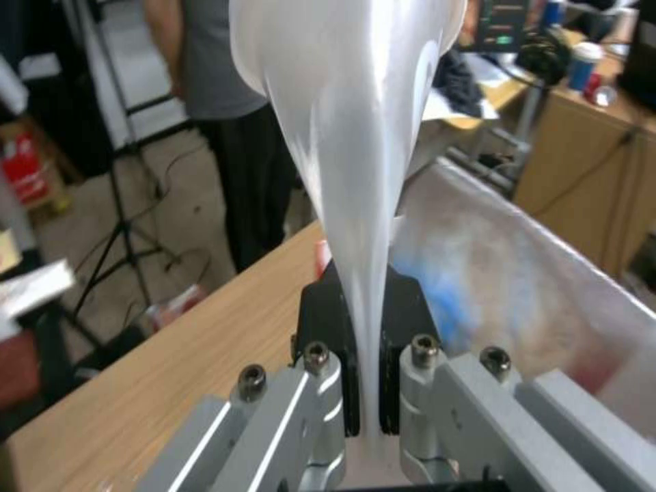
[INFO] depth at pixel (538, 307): 12.8 in
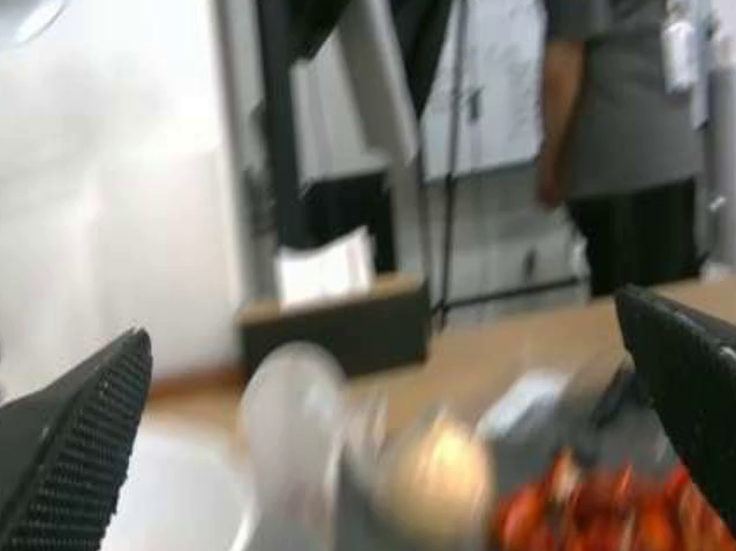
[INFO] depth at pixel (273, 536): 13.3 in
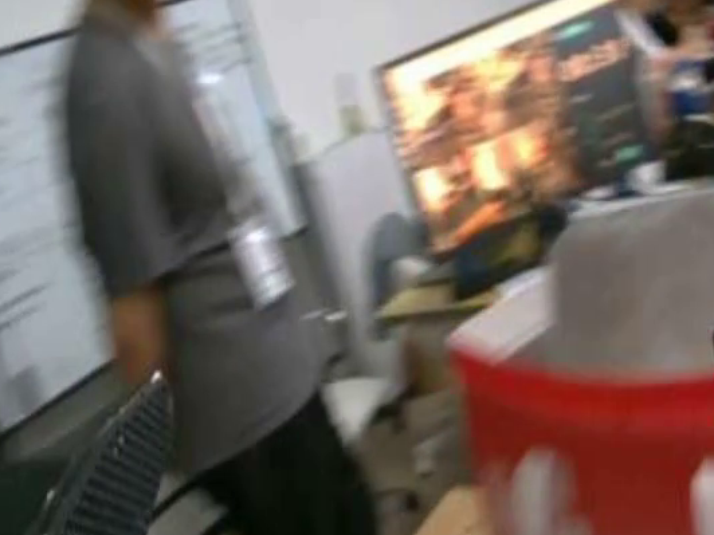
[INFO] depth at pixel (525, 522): 13.7 in
